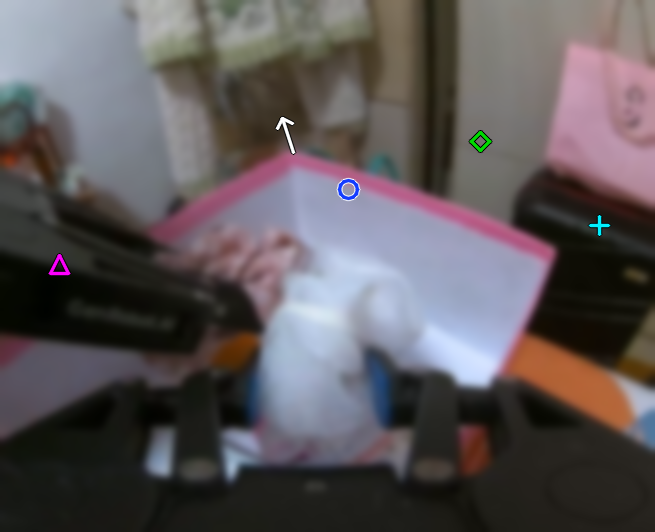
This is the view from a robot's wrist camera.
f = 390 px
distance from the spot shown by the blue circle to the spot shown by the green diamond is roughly 73.5 cm
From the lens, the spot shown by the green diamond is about 87.6 cm away.
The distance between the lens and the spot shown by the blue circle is 28.0 cm.
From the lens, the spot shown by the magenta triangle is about 7.5 cm away.
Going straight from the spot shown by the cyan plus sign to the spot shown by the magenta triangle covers 78.4 cm.
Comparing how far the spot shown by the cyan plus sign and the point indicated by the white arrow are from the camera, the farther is the point indicated by the white arrow.
